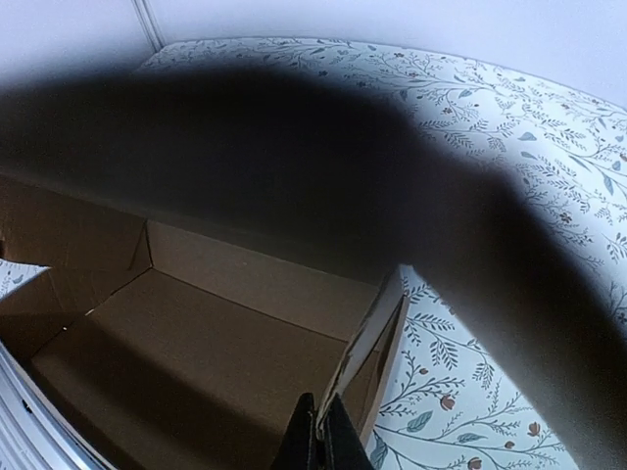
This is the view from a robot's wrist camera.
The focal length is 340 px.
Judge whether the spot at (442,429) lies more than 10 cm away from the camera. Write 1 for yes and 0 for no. 1
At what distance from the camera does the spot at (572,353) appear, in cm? Maybe 22.0 cm.
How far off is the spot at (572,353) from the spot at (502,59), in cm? It comes to 49.0 cm.
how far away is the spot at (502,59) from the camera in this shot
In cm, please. I'd say 46.7 cm.
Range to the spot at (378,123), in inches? 16.2 in.
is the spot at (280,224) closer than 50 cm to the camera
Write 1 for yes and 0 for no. 1
